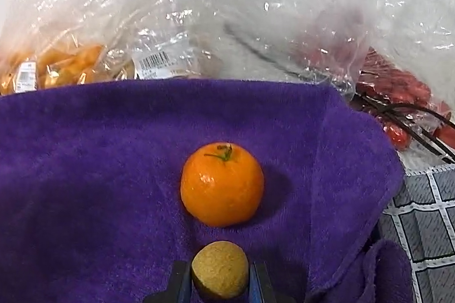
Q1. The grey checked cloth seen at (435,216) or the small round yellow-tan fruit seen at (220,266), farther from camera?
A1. The grey checked cloth

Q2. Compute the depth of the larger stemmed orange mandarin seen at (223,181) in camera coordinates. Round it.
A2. 5 inches

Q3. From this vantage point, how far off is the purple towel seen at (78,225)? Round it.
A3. 6 inches

